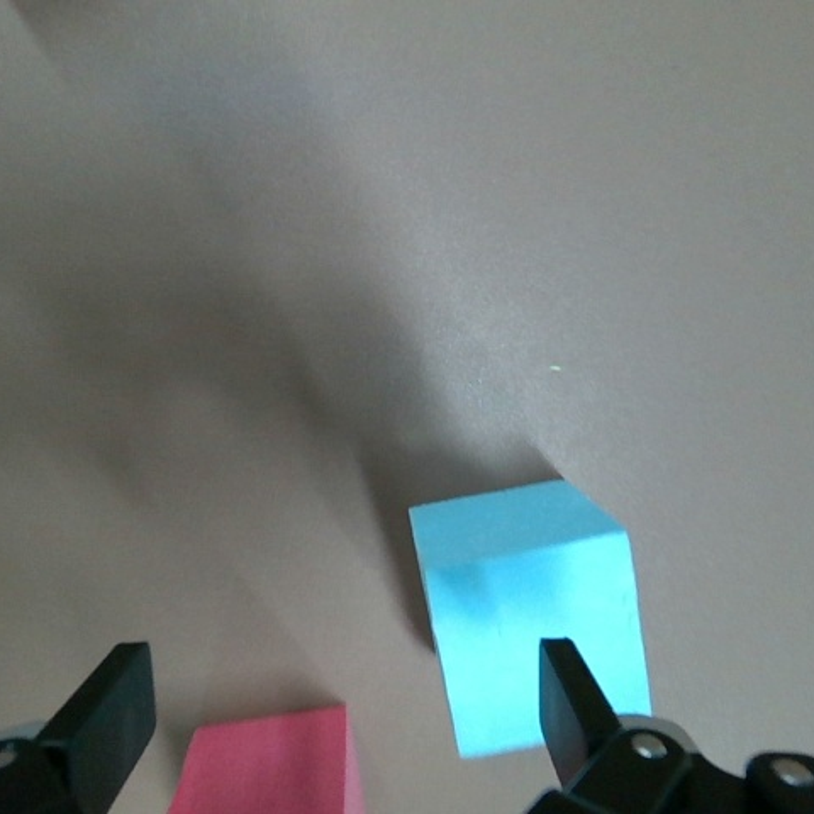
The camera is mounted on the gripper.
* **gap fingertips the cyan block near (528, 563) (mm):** 55
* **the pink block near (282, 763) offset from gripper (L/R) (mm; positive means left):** +25
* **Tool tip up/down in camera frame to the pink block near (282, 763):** down
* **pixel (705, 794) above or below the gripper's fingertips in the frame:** below
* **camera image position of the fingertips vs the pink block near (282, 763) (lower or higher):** higher
